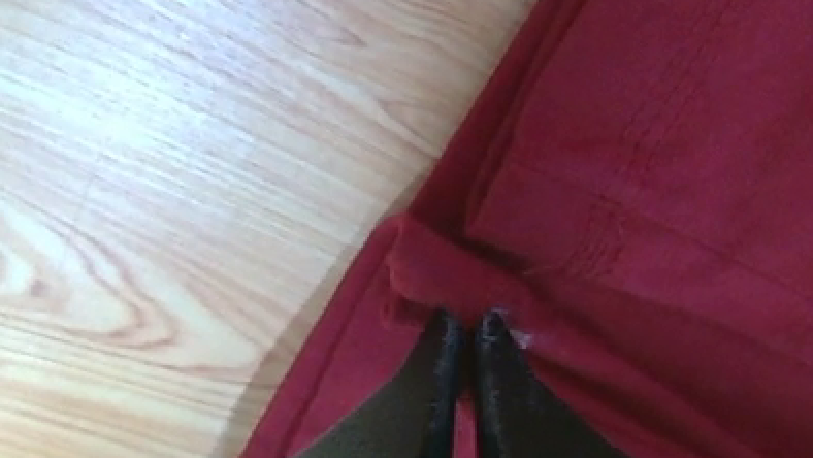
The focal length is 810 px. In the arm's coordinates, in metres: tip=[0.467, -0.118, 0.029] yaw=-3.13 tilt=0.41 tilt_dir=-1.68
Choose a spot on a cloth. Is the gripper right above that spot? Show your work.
Cloth: pixel (776, 184)
Going straight down, the gripper lands at: (463, 306)
Gap right in the image ≈ 0.059 m
Gap up in the image ≈ 0.024 m
Image right, in the arm's axes = (cos(yaw), sin(yaw)) = (cos(-3.13), sin(-3.13)) = (-1.000, -0.012)
Image up, in the arm's axes = (-sin(yaw), cos(yaw)) = (0.012, -1.000)
Move = gap right × image right + gap up × image up = 0.059 × (-1.000, -0.012) + 0.024 × (0.012, -1.000) = (-0.059, -0.025) m
Goal = tip + move = (0.467, -0.118) + (-0.059, -0.025) = (0.408, -0.143) m
Length of the move = √((-0.059)² + (-0.025)²) = 0.064 m
Lined up (within 0.02 m)? 0.064 ≥ 0.02, so no
